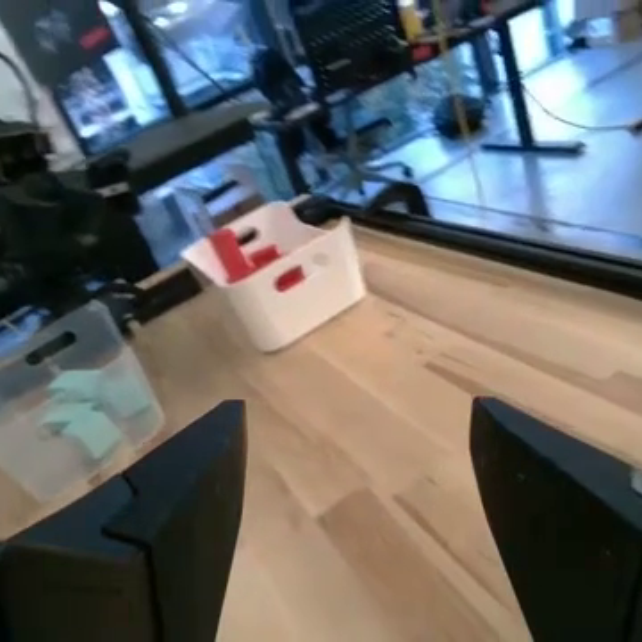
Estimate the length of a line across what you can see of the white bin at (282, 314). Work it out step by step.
Actual size: about 13.5 cm
Edges: (229, 302), (351, 225)
Apparent size = sqrt((351 - 229)^2 + (302 - 225)^2) = 144 px
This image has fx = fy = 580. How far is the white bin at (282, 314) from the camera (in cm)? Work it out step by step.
Distance = focal length * actual size / apparent size = 580 * 13.5 / 144 = 54.4 cm
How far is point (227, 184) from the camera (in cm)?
332.5
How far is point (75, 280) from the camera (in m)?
0.708
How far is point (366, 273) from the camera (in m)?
0.631
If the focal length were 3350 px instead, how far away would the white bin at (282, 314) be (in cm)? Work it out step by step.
Distance = focal length * actual size / apparent size = 3350 * 13.5 / 144 = 314.1 cm
